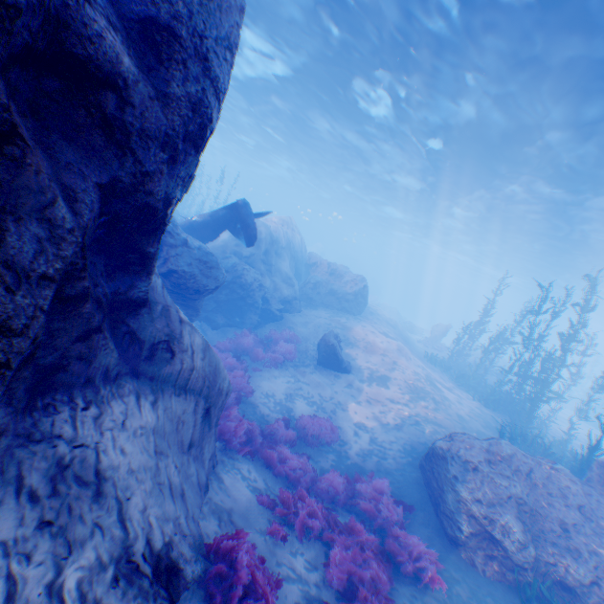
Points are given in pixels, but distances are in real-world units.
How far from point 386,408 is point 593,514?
245 inches

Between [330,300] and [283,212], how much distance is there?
2199 inches

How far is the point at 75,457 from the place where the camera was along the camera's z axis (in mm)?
3170

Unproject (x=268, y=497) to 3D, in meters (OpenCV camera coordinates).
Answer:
(-0.74, 4.33, 6.77)

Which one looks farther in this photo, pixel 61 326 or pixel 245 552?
pixel 245 552

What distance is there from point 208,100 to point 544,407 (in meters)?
31.2

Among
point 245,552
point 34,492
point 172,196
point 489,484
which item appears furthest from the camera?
point 489,484

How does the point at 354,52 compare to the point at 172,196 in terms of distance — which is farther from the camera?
the point at 354,52

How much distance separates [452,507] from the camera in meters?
7.70

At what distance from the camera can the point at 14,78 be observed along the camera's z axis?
1.92 meters

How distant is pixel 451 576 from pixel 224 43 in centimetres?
1007

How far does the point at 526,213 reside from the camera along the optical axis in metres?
22.5

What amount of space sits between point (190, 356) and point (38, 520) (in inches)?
109

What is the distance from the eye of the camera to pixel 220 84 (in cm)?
346

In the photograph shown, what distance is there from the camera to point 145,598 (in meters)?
2.81

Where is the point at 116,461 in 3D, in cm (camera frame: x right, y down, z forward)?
(-215, 185, 354)

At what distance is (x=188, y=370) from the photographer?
5.18 m

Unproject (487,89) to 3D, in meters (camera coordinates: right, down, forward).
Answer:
(7.79, -8.91, 12.87)

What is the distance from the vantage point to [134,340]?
14.8ft

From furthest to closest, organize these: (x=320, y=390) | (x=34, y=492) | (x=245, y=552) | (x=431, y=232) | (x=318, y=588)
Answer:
(x=431, y=232), (x=320, y=390), (x=318, y=588), (x=245, y=552), (x=34, y=492)

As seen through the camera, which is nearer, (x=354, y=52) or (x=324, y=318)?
(x=354, y=52)

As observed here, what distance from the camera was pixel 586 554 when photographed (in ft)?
22.7

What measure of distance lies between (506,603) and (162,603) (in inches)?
290
